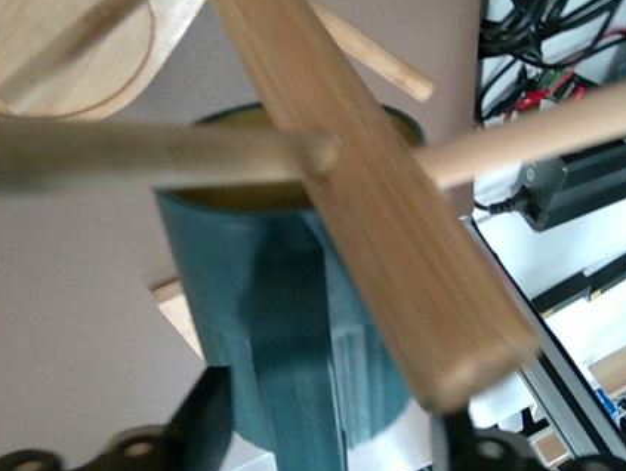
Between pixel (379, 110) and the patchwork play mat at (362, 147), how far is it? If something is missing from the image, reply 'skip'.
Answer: skip
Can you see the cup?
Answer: yes
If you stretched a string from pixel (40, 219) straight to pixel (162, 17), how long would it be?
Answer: 18.4 centimetres
